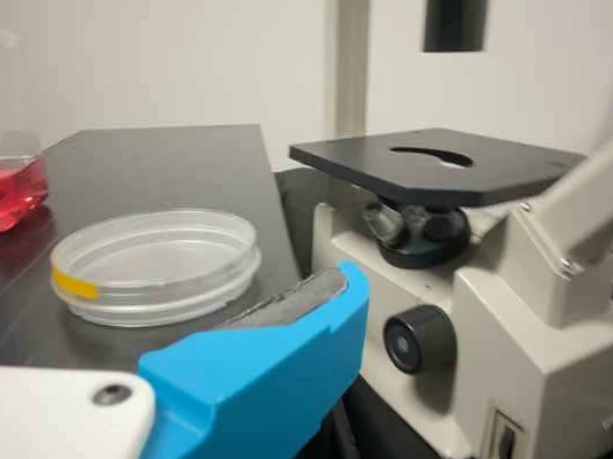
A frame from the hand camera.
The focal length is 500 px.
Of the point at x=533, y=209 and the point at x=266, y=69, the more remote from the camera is the point at x=266, y=69.
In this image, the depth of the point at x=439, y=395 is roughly 14.2 inches.
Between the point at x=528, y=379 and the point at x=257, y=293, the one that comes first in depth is the point at x=257, y=293.
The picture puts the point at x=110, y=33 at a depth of 39.8 inches.
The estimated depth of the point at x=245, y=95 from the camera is 42.5 inches.
